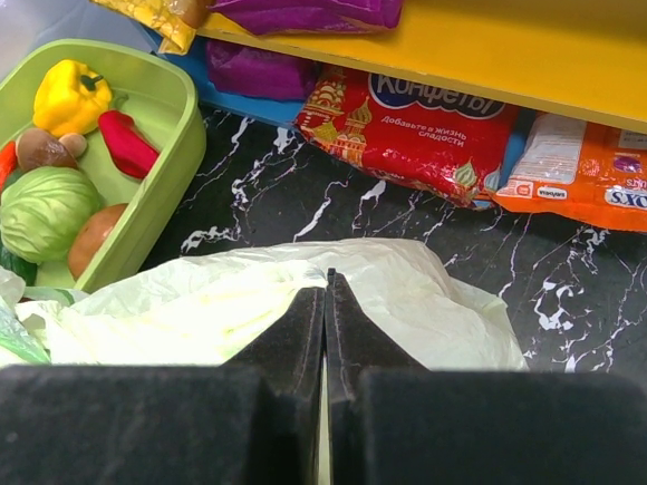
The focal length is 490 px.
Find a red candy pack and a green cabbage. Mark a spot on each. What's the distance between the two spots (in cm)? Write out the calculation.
Red candy pack: at (404, 134), depth ~ 42.2 cm
Green cabbage: at (48, 212), depth ~ 45.5 cm
Offset in the image plane ~ 33.8 cm
Depth offset = 45.5 - 42.2 = 3.3 cm
Straight-line distance = sqrt(offset in the image plane**2 + depth offset**2) = sqrt(33.8**2 + 3.3**2) = 34.0 cm
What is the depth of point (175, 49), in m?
0.407
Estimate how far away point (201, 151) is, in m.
0.520
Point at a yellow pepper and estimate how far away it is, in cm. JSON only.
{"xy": [71, 95], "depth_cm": 54.3}
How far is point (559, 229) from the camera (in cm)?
41.0
